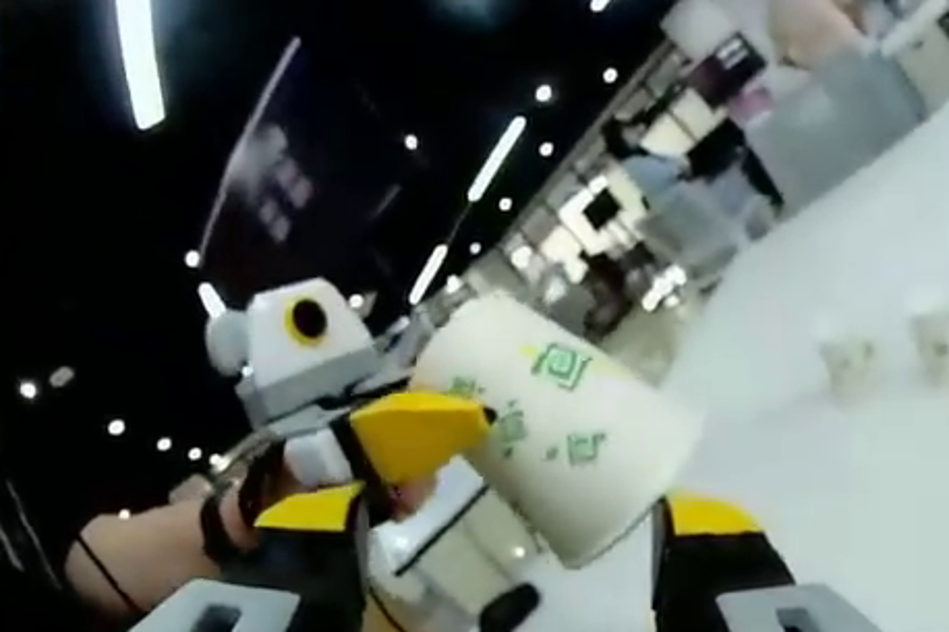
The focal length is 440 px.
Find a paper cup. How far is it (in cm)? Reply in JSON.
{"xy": [587, 448], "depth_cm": 11.6}
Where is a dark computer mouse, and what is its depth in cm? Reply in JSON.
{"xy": [508, 610], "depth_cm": 44.9}
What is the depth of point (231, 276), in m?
0.817
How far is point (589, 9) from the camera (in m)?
3.536
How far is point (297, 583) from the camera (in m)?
0.064
